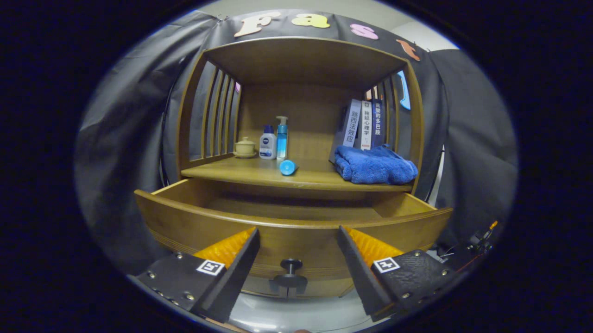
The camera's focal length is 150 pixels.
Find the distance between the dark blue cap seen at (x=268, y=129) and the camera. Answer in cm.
Roughly 52.3 cm
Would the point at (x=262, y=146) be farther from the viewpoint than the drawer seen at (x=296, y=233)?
Yes
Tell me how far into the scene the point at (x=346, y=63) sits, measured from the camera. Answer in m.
Roughly 0.327 m
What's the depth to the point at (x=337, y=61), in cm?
Roughly 32.5 cm
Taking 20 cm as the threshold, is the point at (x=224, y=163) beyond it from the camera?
Yes
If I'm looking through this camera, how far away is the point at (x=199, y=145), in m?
Roughly 0.591 m
